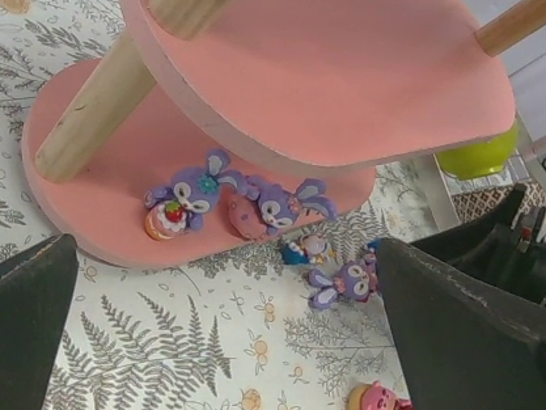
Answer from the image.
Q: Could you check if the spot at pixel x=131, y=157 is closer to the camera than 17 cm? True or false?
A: false
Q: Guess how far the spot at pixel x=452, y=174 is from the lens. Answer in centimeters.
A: 66.9 cm
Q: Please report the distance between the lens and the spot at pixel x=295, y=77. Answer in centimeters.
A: 27.2 cm
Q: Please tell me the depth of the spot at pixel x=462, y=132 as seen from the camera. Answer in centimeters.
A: 37.7 cm
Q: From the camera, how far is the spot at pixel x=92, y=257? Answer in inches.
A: 14.4 in
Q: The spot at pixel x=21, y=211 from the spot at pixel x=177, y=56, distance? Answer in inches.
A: 7.7 in
